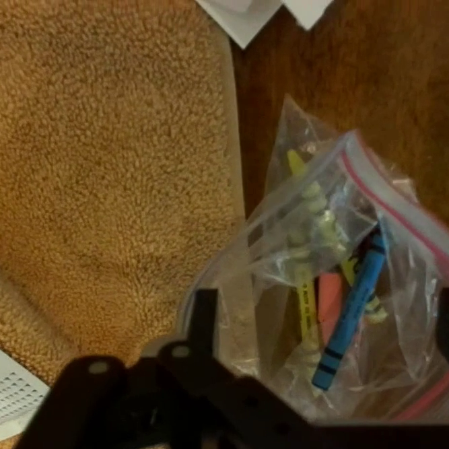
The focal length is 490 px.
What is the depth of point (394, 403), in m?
0.248
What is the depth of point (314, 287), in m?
0.224
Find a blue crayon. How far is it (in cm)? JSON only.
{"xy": [361, 293], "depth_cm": 21.5}
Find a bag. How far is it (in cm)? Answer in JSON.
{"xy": [340, 226], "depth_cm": 20.9}
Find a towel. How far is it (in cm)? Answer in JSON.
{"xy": [23, 152], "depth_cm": 19.5}
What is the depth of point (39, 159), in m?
0.196
